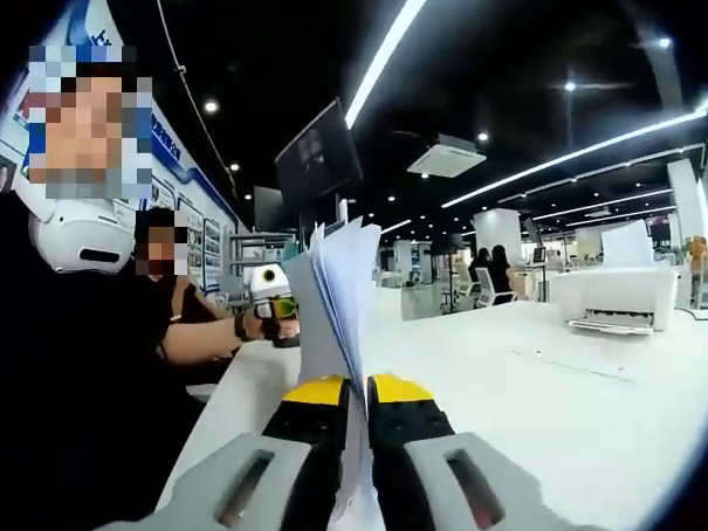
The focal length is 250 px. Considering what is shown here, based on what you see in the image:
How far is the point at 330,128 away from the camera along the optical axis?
2.783 ft

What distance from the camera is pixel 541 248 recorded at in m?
2.730

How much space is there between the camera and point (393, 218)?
5408 mm

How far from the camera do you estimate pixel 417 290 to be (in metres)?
5.403

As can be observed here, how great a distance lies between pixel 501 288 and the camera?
2.749 m

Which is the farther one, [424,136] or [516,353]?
[424,136]

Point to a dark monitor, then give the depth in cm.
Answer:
(317, 153), 94.5 cm

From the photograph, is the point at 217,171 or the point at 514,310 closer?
the point at 514,310

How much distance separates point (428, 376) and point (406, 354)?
0.124m

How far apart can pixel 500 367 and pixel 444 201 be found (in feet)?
17.702

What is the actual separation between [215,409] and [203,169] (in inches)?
146.84

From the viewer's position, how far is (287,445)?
0.055 m

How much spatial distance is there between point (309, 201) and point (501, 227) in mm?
5843

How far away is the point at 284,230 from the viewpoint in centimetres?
181.2

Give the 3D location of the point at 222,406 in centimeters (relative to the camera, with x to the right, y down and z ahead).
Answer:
(-18.9, 20.3, 27.6)

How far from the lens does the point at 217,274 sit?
3.849 m

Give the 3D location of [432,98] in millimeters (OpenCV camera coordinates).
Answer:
(911, -1955, 2300)
